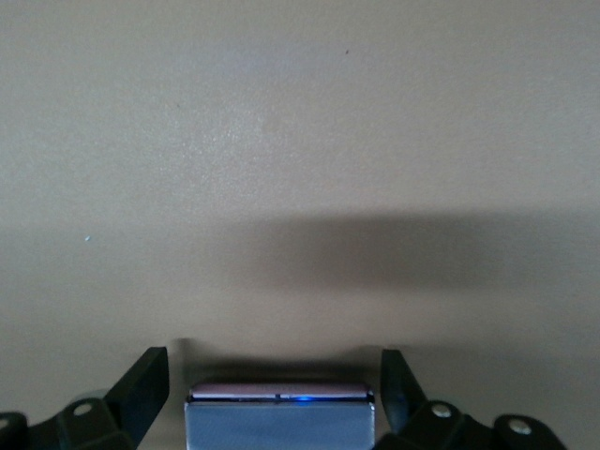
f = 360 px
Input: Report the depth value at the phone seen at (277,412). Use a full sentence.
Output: Measured from the camera, the phone seen at (277,412) is 0.137 m away.
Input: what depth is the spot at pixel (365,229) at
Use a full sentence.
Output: Relative to the camera, the spot at pixel (365,229) sits at a depth of 0.145 m.
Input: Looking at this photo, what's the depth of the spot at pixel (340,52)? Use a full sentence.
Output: Looking through the camera, the spot at pixel (340,52) is about 0.140 m away.
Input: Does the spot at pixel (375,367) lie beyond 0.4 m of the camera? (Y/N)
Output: N
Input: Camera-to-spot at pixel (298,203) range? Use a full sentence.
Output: From where the picture was taken, the spot at pixel (298,203) is about 0.146 m away.
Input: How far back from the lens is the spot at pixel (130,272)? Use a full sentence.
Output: The spot at pixel (130,272) lies at roughly 0.154 m from the camera.
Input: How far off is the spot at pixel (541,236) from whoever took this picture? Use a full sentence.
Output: In camera coordinates, the spot at pixel (541,236) has a depth of 0.141 m.
